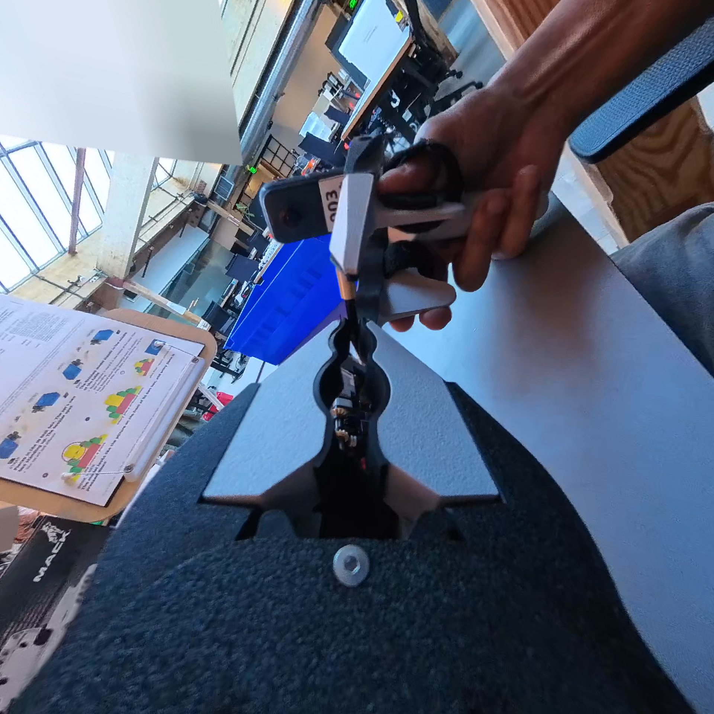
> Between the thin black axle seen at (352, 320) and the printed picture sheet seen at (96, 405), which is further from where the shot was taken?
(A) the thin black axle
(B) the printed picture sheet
(B)
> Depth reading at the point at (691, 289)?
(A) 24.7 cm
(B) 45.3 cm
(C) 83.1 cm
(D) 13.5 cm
(A)
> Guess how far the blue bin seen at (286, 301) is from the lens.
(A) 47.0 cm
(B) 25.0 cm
(A)
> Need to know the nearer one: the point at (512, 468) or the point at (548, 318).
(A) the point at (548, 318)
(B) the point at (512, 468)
(B)
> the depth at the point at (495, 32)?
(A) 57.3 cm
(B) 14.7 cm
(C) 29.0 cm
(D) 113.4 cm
(A)
